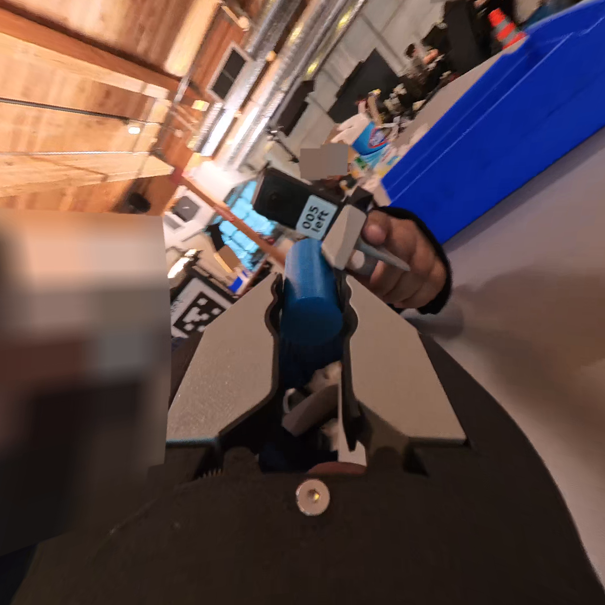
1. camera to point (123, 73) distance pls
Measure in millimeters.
approx. 2909 millimeters
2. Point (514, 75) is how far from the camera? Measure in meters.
approx. 0.414 meters
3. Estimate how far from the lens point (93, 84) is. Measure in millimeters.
approx. 3084 millimeters
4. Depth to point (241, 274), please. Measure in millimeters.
approx. 2793 millimeters
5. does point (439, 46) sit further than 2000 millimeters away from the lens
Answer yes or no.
yes
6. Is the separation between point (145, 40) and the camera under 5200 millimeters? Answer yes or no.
yes
